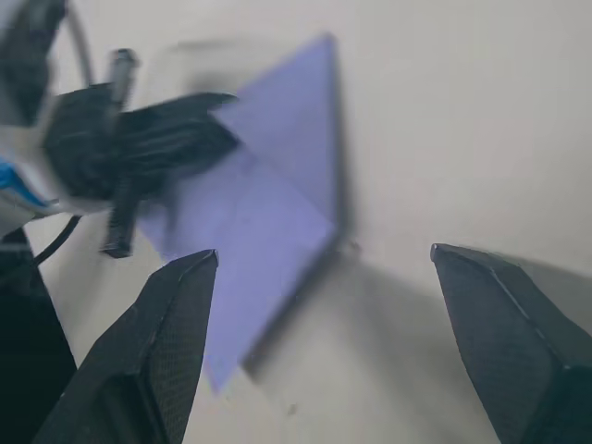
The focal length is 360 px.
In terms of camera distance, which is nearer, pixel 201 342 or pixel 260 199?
pixel 201 342

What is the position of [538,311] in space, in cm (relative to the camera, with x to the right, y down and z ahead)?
(4.4, 1.7, 6.5)

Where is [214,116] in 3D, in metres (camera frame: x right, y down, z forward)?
(-0.037, -0.047, 0.165)

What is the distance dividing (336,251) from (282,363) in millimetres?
48

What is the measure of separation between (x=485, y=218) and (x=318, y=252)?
5.6 cm

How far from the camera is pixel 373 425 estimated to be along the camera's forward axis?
112mm

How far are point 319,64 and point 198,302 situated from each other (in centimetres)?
11.0

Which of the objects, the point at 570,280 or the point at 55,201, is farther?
the point at 55,201

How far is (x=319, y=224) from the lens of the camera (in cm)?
13.4

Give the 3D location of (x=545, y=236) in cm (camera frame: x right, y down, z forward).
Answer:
(6.5, 0.4, 9.3)

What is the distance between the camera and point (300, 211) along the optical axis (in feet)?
0.46

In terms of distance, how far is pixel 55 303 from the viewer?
273 mm

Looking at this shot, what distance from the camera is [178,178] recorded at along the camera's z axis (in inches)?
7.87

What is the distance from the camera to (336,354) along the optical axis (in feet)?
0.41

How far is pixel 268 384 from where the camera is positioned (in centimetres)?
13.9

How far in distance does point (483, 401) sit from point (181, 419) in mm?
64

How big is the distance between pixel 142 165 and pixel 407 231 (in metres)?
0.13

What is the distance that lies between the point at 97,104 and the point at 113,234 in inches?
2.41

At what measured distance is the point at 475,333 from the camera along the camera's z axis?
8.0 cm

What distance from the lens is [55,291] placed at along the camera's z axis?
276 mm

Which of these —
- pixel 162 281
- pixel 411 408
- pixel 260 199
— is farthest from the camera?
pixel 260 199

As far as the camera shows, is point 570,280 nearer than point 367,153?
Yes

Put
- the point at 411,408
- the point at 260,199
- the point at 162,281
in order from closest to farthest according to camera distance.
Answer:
the point at 162,281
the point at 411,408
the point at 260,199
